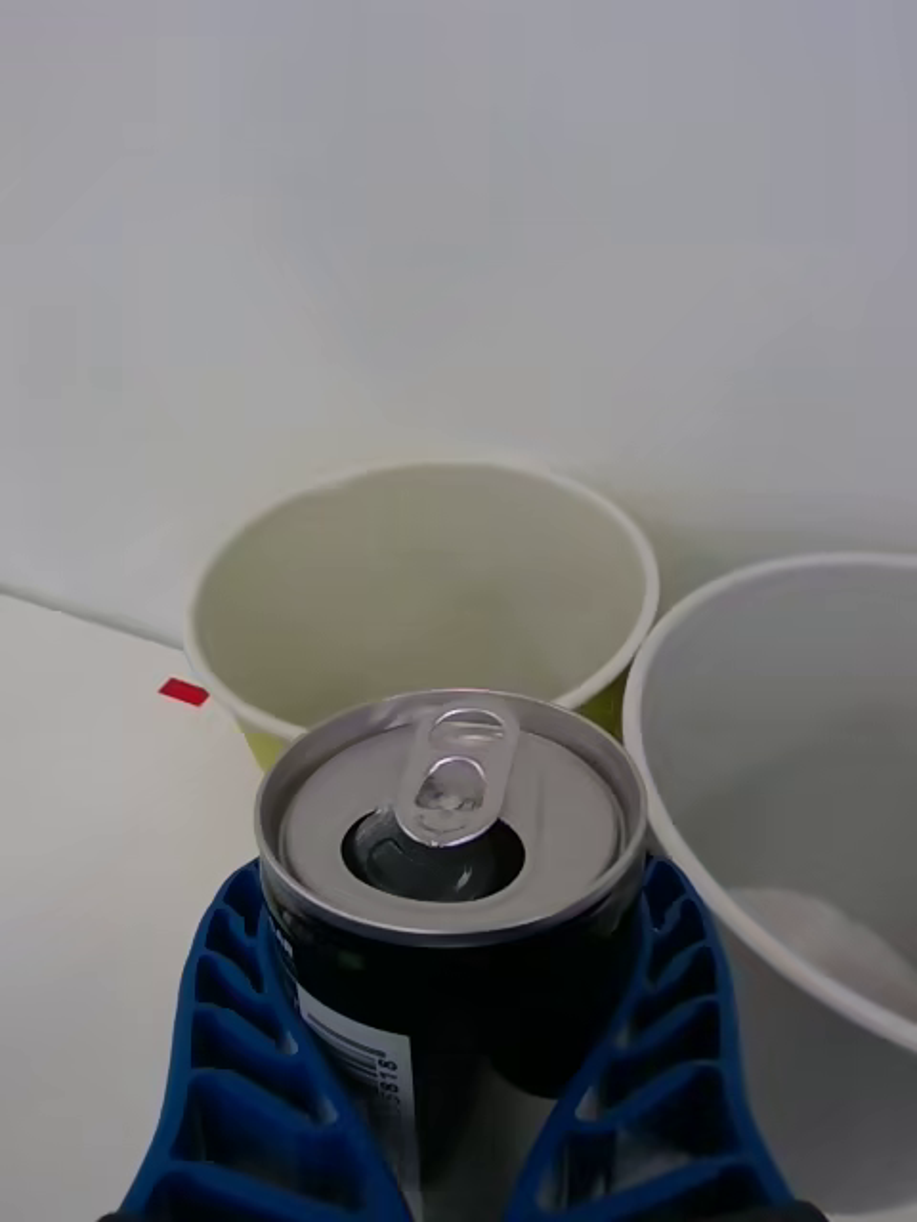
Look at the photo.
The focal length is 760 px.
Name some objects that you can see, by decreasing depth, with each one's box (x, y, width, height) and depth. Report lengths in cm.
- red tape piece: [159, 678, 51, 28], 60.4 cm
- white paper bucket: [185, 460, 474, 308], 42.2 cm
- white paper bucket: [623, 556, 294, 660], 35.2 cm

